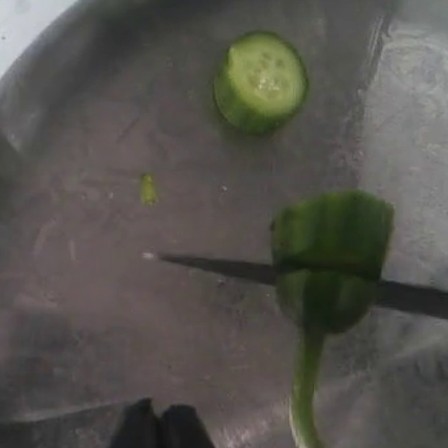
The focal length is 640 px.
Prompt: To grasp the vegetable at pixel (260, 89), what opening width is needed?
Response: 1.0 inches

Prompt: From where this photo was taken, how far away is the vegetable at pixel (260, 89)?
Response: 7.2 inches

